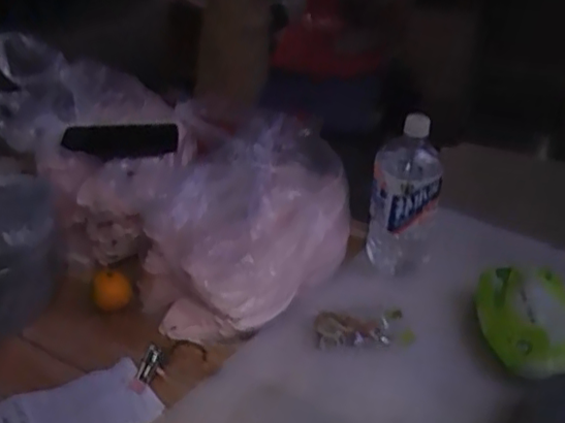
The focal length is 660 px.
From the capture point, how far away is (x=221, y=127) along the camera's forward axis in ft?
2.883

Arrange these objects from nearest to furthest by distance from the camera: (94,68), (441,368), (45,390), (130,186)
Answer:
(45,390), (441,368), (130,186), (94,68)

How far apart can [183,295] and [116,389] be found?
0.446 ft

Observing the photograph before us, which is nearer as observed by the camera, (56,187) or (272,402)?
(272,402)

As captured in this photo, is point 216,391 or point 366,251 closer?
point 216,391

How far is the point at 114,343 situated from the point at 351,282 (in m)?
0.323

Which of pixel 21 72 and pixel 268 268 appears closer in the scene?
pixel 268 268

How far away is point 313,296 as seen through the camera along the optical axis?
2.900 feet

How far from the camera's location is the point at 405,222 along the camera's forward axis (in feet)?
2.681

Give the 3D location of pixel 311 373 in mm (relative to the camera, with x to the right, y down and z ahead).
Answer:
(31, 176, 719)

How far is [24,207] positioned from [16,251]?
0.053 meters

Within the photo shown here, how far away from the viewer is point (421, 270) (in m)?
0.855

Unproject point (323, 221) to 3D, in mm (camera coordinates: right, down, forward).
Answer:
(49, 12, 791)

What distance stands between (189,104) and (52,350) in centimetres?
38.8

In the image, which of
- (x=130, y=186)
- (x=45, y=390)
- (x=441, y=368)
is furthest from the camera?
(x=130, y=186)

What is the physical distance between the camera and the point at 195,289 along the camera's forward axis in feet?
2.436

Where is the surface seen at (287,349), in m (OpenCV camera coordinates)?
(0.006, 0.156, 0.746)

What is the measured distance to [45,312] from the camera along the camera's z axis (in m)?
0.768

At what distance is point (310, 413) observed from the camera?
679 millimetres

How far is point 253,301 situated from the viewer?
70.9 centimetres

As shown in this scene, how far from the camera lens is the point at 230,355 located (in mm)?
747

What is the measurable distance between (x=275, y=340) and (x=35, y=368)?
10.44 inches

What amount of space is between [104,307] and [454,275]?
434mm
